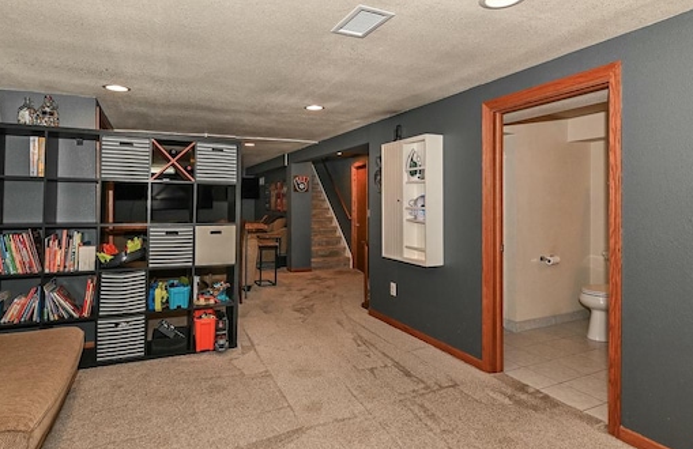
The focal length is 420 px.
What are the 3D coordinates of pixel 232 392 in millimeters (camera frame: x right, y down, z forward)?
(-797, 1162, 2886)

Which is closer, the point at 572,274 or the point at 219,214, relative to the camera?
the point at 572,274

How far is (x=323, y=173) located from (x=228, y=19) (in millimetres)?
7101

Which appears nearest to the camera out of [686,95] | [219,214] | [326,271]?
[686,95]

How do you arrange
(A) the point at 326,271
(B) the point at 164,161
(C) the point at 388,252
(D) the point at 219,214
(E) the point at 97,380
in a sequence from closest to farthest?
1. (E) the point at 97,380
2. (B) the point at 164,161
3. (C) the point at 388,252
4. (D) the point at 219,214
5. (A) the point at 326,271

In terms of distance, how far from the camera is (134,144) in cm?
341

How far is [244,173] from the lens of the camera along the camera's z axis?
1120 cm

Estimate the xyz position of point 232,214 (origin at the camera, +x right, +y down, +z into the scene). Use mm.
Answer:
(-1086, -98, 3896)

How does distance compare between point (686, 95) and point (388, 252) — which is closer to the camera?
point (686, 95)

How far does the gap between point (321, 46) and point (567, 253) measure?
149 inches

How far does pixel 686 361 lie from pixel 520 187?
2.56 meters

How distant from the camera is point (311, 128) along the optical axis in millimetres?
5227

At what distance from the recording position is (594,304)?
13.7 feet

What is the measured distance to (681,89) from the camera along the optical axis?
2.14 m

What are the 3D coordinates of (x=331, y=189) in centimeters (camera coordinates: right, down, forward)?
(-34, -76, 910)

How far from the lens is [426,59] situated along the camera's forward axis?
2681 millimetres

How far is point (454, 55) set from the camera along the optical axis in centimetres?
262

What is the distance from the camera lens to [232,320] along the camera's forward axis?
3.86 meters

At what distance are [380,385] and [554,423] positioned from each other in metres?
1.08

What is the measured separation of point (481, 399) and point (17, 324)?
3.44 metres

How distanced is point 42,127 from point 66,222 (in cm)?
78

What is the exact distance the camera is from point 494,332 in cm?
334

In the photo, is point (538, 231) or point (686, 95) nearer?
point (686, 95)
